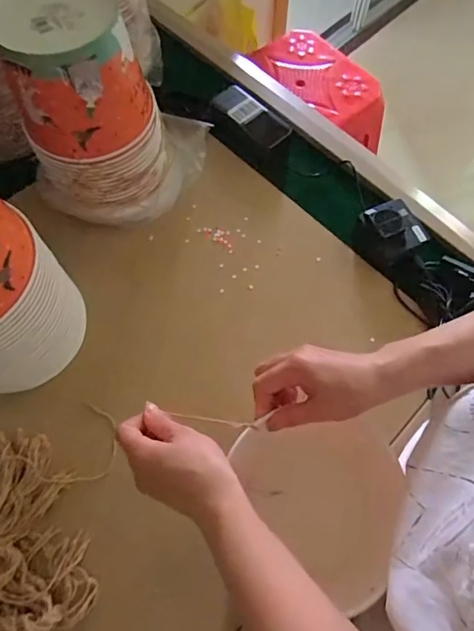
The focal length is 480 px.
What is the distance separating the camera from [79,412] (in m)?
0.588

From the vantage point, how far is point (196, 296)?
0.635 metres

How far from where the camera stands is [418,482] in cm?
38.0

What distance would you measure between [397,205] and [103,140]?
0.390 m

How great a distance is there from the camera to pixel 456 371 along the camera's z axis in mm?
384

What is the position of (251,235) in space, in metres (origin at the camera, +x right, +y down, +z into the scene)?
(0.022, -0.117, 0.667)

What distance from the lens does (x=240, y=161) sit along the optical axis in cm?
70.5

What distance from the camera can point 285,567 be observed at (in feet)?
1.159

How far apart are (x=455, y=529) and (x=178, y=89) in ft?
2.398

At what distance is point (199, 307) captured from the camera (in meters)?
0.635

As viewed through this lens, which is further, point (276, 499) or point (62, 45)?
point (276, 499)

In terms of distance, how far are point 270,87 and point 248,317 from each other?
0.419 m

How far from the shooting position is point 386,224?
24.28 inches

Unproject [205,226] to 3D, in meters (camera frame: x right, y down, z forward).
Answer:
(-0.043, -0.128, 0.665)

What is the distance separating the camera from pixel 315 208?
2.227 feet

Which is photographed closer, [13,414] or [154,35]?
[13,414]

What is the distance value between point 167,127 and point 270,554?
57.2 centimetres

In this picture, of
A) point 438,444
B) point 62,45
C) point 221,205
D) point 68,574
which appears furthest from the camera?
point 221,205

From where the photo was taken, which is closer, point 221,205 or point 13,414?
point 13,414

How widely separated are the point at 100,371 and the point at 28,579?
217 mm

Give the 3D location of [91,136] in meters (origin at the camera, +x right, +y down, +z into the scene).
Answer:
(-0.164, -0.207, 0.536)

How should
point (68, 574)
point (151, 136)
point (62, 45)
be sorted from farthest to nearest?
point (151, 136)
point (68, 574)
point (62, 45)

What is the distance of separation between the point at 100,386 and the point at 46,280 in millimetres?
145
